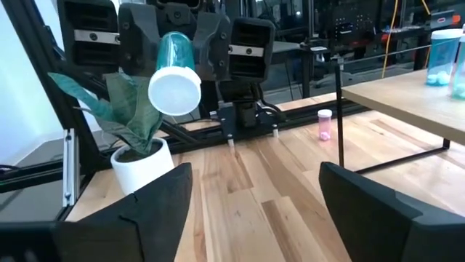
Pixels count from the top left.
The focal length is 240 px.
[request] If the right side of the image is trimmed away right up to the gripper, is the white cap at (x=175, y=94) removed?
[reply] no
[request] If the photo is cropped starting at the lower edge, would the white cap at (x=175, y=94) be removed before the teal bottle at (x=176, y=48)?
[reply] yes
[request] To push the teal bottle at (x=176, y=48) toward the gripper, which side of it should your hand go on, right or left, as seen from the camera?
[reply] left
